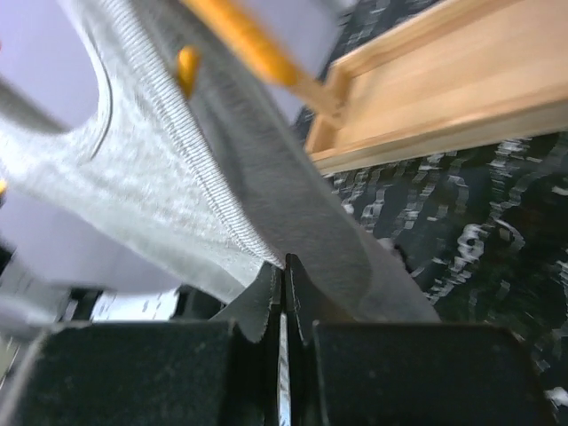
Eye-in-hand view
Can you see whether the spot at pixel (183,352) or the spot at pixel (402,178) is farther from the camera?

The spot at pixel (402,178)

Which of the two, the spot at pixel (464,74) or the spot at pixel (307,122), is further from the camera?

The spot at pixel (307,122)

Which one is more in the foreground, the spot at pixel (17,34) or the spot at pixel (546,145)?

The spot at pixel (546,145)

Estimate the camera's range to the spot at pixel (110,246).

76.9 centimeters

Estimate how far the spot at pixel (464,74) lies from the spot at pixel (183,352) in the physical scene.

55.4 centimeters

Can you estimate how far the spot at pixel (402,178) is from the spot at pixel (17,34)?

73.3 centimeters

